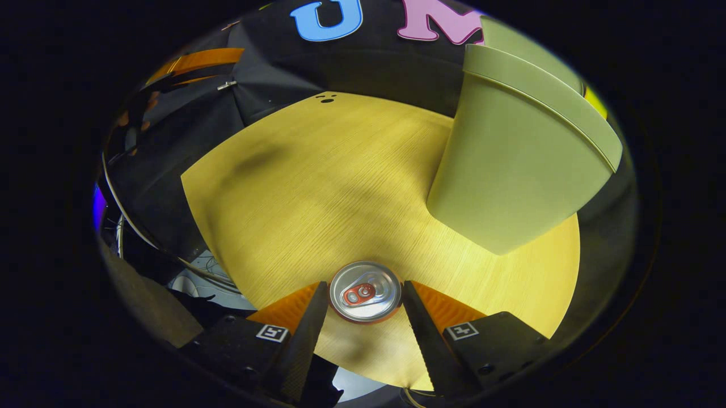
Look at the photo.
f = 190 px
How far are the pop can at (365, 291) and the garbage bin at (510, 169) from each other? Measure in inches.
6.9 inches
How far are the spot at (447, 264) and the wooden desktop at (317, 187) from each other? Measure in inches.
9.4 inches
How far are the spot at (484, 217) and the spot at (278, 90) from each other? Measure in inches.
38.3 inches
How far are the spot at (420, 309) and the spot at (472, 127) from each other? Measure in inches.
6.7 inches
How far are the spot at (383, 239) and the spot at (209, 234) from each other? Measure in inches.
12.1 inches
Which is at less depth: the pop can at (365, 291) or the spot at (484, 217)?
The pop can at (365, 291)
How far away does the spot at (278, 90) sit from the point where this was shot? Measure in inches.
24.6 inches
